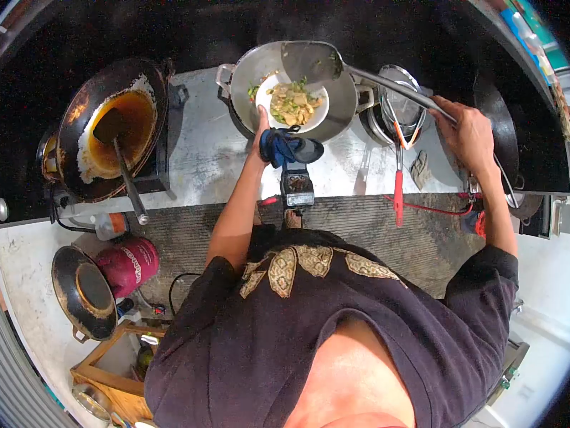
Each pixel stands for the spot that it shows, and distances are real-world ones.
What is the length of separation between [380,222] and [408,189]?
66.0 centimetres

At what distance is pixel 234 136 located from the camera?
73.4 centimetres

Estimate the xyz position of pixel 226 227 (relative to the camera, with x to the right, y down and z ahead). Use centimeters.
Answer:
(-10.9, 2.4, 39.8)

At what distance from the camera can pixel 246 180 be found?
16.86 inches

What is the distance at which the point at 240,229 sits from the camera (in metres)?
0.405

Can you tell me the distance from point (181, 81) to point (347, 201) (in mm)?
1201

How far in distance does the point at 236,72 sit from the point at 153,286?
1344 mm

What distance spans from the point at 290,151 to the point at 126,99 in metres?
0.564

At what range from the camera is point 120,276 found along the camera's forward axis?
2.861 ft

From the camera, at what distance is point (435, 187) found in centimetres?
85.7

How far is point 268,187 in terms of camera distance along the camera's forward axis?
0.798m

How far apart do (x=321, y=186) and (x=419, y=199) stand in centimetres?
112.1

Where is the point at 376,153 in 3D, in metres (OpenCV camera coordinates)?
(0.377, -0.245, 0.815)

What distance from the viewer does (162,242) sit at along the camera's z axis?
1.196 meters

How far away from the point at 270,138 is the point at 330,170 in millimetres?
428

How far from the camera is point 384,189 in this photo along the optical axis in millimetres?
841

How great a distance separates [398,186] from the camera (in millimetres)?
679

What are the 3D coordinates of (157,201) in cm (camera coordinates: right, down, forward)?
(-45.9, -4.6, 69.7)
